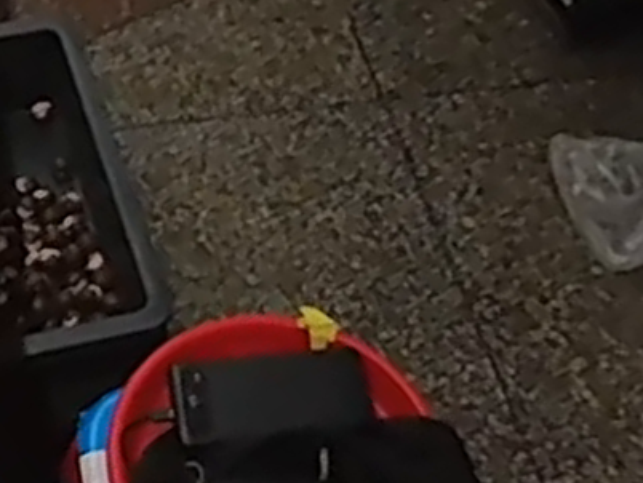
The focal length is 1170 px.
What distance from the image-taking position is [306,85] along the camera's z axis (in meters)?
1.772

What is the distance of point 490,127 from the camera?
69.57 inches

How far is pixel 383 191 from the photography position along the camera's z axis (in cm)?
166.8

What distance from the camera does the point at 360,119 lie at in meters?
1.750

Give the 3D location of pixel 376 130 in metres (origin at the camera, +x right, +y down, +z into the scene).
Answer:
(0.078, -0.163, 1.740)

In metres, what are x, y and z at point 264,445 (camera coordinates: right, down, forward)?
(-0.042, 0.150, 0.864)

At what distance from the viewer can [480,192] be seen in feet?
5.568

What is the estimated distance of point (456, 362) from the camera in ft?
4.990

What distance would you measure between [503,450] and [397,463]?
60.9cm

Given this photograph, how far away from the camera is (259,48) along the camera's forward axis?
5.950 ft

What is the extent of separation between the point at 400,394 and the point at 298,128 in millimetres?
839

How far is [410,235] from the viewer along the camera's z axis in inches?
64.20

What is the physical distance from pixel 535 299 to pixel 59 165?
688 mm

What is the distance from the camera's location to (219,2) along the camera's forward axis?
186.4 cm

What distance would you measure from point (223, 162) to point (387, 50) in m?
0.354

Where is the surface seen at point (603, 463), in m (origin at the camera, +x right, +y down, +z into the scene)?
(0.332, 0.264, 1.455)

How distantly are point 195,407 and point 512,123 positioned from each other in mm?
997

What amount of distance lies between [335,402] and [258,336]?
0.085 metres
